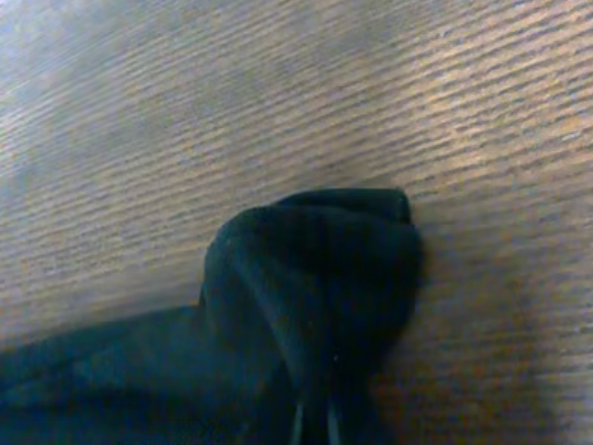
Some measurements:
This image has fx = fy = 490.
(1) Quick one: the surface at (8, 73) nearer the lens than the surface at (61, 225)?
A. No
B. Yes
Solution: A
(2) distance from camera to the surface at (56, 320)?
A. 214 mm
B. 142 mm
Solution: B
(3) How far from the surface at (8, 73) is the surface at (61, 225)?
A. 248 mm
B. 160 mm
C. 103 mm
D. 66 mm
Solution: D
(4) Give an estimate of the distance between the surface at (215, 245) and the surface at (368, 423).
A. 20 mm
B. 29 mm
C. 59 mm
D. 41 mm
Solution: C
(5) How long would a straight line from the surface at (264, 350) to the surface at (433, 350) be?
A. 63 mm
B. 36 mm
C. 21 mm
D. 109 mm
Solution: B
(6) How far does the surface at (264, 350) lie from the point of view of this shot?
A. 75 mm
B. 109 mm
Solution: B
(7) How far off is the surface at (368, 423) from whoever took this picture?
A. 67 mm
B. 129 mm
C. 474 mm
D. 247 mm
Solution: A
